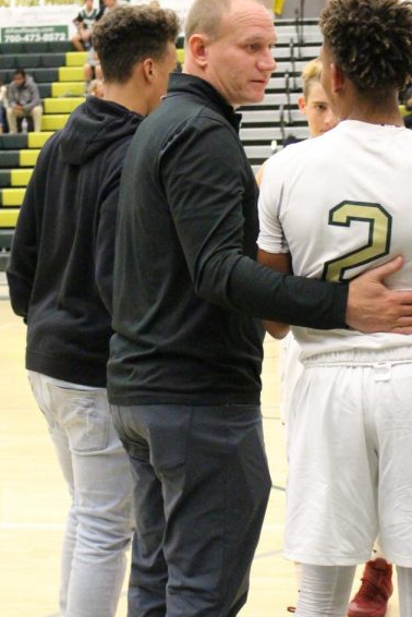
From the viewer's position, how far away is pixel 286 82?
58.3 ft

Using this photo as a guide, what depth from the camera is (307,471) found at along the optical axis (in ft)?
8.07

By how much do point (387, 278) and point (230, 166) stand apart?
36 centimetres

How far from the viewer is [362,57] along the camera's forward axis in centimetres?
241

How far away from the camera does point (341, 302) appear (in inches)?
93.0

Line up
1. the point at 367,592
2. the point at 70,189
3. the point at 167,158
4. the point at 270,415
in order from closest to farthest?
the point at 167,158 → the point at 70,189 → the point at 367,592 → the point at 270,415

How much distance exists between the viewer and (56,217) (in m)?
3.12

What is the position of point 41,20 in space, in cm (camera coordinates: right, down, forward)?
(-265, -466, 2062)

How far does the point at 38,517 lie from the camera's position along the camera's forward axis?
17.1ft

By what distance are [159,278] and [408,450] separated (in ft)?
1.87

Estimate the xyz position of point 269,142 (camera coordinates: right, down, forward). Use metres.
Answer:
(0.88, -2.30, 17.72)

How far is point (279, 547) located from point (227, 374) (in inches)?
97.0

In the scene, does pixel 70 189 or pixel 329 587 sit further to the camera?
pixel 70 189

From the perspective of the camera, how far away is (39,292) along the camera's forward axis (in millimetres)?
3205

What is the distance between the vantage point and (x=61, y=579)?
3.37 m

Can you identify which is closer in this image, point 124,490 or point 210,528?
point 210,528

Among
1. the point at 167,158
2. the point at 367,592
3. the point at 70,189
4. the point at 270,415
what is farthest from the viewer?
the point at 270,415

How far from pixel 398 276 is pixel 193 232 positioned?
1.31ft

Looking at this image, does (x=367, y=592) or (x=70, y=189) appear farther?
(x=367, y=592)

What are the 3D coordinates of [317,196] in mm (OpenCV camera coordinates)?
(209, -209, 2393)

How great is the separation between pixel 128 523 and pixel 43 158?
2.99ft

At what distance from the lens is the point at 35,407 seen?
300 inches

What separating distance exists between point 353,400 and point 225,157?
51 cm
